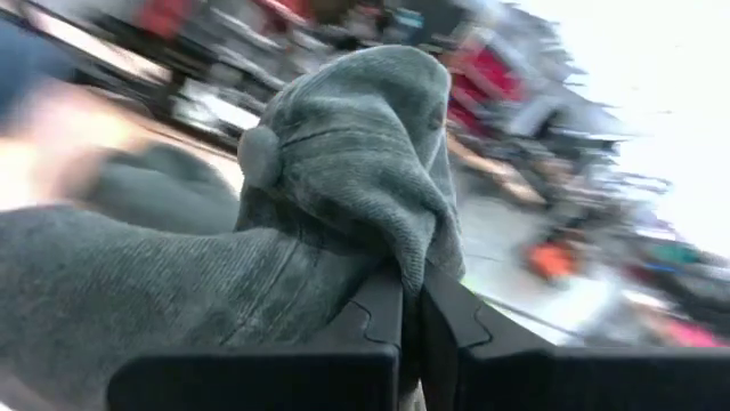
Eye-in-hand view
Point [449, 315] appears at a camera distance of 0.068 m.
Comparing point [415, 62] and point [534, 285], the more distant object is point [534, 285].
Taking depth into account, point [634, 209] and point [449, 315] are 4.680 m apart.
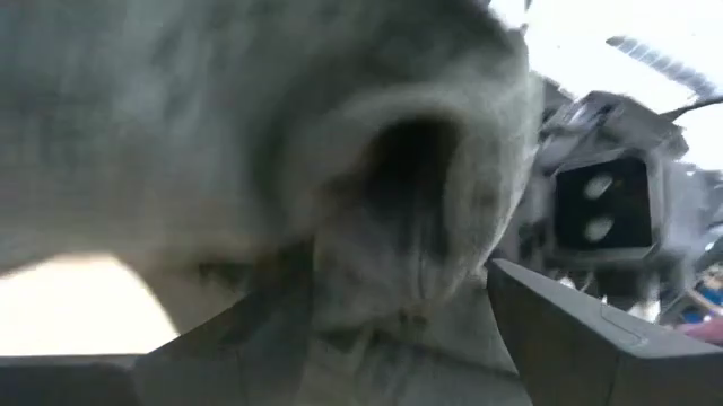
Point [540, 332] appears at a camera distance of 0.079 m.
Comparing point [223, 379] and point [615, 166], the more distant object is point [615, 166].
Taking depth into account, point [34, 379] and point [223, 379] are 0.023 m apart.
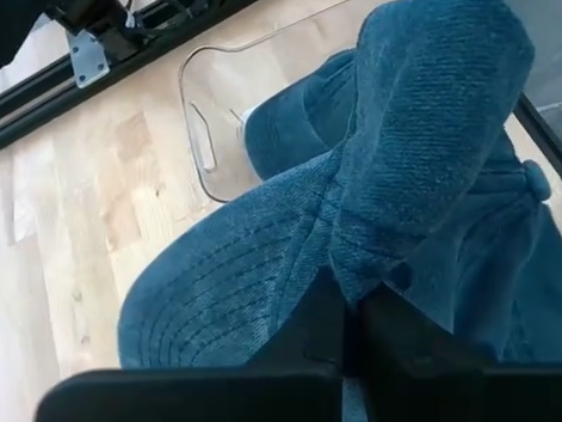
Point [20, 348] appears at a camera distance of 0.477 m.
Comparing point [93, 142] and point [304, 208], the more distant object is point [93, 142].
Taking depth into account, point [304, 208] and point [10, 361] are 0.518 m apart.
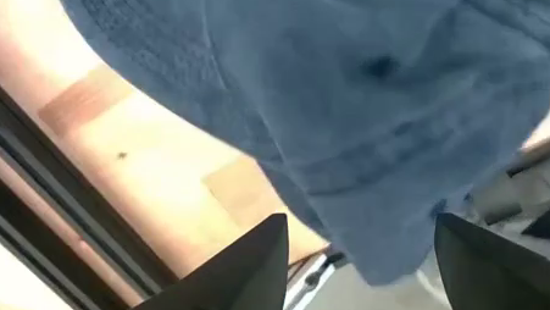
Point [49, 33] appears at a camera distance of 0.258 m.
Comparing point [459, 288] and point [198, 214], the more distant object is point [198, 214].
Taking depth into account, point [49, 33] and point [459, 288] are 0.270 m apart.
